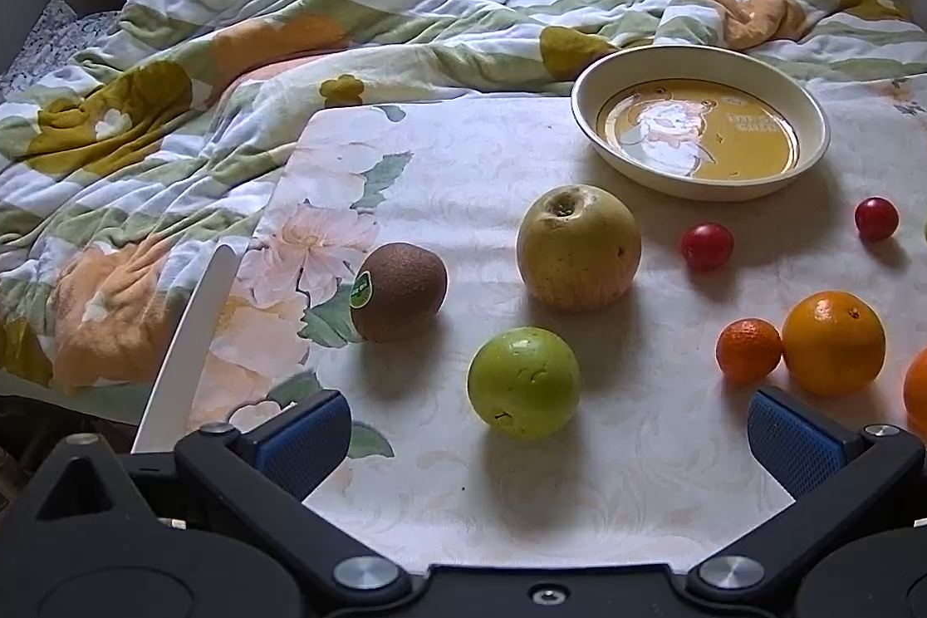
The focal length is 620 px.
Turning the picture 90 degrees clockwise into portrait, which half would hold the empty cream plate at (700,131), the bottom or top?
Bottom
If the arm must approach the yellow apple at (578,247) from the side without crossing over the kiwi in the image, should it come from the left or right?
Right
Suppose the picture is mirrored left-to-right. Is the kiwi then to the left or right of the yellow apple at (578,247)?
Right
